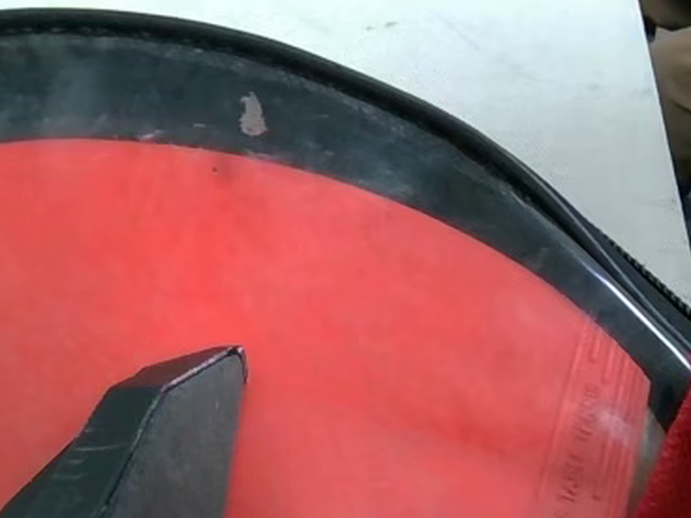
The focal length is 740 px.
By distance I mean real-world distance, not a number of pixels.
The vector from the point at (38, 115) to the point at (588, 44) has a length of 12.5 cm.
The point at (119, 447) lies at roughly 7.2 cm from the camera.
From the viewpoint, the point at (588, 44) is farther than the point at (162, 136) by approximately 4.2 cm.
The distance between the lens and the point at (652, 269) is 14.9 cm.
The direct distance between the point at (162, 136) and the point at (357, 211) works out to 3.8 cm.
